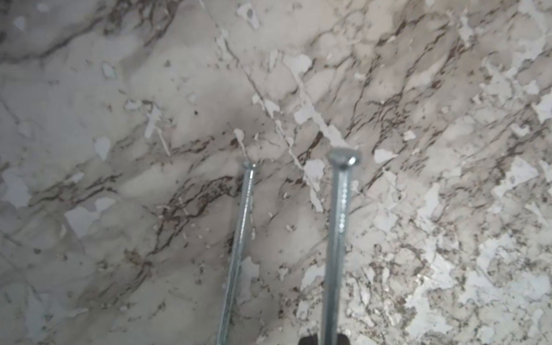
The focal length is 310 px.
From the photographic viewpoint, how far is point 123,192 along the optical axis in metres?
0.120

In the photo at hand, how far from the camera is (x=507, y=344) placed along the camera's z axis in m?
0.127

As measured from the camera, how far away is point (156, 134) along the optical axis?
4.73 inches

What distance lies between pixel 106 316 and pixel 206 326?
36mm

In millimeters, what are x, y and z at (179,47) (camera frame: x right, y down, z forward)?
(-35, -43, 120)

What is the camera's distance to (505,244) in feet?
0.413

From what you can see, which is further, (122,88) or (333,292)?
(122,88)

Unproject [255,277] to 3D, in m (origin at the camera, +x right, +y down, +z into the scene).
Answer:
(-0.007, 0.039, 0.122)

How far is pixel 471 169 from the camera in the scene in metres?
0.124

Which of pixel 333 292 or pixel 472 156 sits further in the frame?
pixel 472 156

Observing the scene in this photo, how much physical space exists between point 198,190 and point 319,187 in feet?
0.154

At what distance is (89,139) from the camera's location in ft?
0.392

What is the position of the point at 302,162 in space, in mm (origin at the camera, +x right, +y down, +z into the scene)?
(11, -4, 122)

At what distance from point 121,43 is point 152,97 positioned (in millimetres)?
21

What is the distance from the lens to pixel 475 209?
12.5cm

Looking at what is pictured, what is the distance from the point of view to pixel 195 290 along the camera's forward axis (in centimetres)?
12.2

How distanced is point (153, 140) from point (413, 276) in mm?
116

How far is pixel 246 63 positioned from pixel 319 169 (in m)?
0.048

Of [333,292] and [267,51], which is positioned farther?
[267,51]

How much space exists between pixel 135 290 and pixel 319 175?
8.0 cm

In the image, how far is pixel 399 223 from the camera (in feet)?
0.406
